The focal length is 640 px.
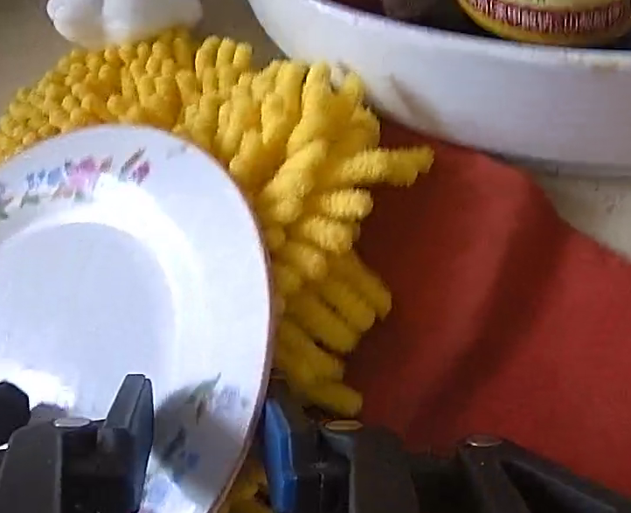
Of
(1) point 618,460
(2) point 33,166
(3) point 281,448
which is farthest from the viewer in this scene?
(2) point 33,166

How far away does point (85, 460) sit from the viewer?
3.66 inches

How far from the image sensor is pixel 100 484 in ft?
0.298

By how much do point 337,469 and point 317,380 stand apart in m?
0.069

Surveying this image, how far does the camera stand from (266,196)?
0.177 meters

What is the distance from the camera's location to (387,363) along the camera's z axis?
0.172 metres

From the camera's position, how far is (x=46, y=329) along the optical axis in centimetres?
17.0

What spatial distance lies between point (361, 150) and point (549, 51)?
6.1 cm

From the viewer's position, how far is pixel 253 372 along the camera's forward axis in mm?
127

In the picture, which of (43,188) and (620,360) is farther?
(43,188)

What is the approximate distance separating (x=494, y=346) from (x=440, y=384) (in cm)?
1.9

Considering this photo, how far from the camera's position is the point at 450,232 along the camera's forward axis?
0.600 feet

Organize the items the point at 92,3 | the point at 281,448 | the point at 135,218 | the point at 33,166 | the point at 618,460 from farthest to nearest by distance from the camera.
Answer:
the point at 92,3 > the point at 33,166 > the point at 135,218 > the point at 618,460 > the point at 281,448

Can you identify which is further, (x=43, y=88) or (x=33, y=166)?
(x=43, y=88)

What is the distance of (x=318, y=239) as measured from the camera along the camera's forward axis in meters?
0.168

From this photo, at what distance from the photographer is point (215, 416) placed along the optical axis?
0.129 m

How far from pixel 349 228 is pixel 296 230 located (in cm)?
1.4

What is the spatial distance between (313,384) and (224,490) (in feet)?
0.160

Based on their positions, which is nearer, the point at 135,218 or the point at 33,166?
the point at 135,218

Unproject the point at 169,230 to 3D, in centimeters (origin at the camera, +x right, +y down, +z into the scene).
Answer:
(-3.7, -0.7, 16.3)

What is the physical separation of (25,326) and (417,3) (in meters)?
0.150

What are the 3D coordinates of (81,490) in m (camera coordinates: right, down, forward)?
(-0.034, 0.036, 0.090)

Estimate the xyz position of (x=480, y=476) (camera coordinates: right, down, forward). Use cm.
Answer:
(2.3, 2.9, 8.3)
